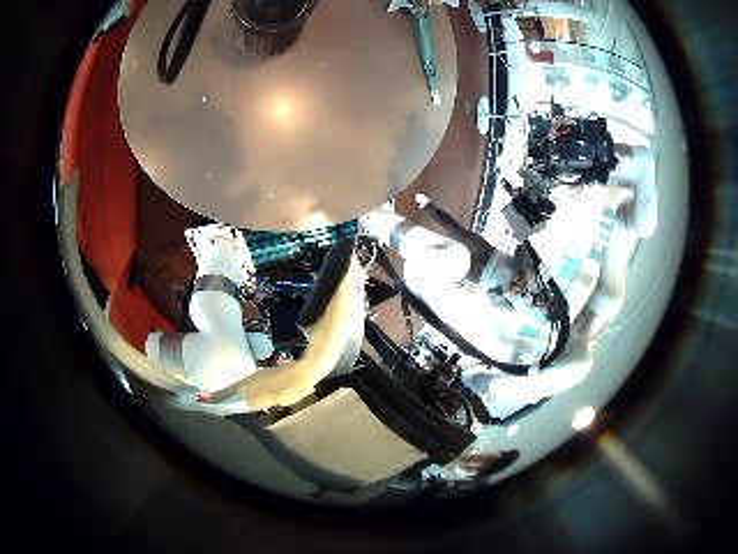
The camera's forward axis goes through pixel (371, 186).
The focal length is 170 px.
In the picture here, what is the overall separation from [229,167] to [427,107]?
51.2cm

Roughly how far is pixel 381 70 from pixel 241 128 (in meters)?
0.321

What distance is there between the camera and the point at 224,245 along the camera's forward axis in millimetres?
293

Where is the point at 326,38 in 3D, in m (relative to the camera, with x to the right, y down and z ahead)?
(-0.089, -0.294, 0.267)

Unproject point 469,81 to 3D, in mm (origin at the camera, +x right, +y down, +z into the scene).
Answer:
(1317, -1433, 1932)

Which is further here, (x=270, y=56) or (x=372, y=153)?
(x=372, y=153)

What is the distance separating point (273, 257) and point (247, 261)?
6.8 centimetres

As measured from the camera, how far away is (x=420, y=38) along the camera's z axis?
14.16 inches

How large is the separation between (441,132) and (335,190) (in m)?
0.402

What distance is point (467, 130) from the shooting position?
6.998 ft

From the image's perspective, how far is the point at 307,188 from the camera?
1.099ft

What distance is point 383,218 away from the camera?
500mm

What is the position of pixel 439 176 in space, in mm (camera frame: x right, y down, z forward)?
(795, -133, 1978)

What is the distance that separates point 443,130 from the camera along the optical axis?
0.546m

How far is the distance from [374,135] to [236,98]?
0.954ft

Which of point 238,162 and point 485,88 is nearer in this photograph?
point 238,162

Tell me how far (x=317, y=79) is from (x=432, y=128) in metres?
0.369

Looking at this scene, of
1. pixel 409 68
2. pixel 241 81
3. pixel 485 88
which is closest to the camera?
pixel 241 81

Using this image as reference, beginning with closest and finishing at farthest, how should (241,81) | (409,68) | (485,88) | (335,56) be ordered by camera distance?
1. (241,81)
2. (335,56)
3. (409,68)
4. (485,88)

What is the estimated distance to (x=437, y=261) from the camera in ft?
1.060

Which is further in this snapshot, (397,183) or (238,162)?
(397,183)

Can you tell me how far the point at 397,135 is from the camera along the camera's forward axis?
43.8 cm

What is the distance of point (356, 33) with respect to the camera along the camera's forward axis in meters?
0.297
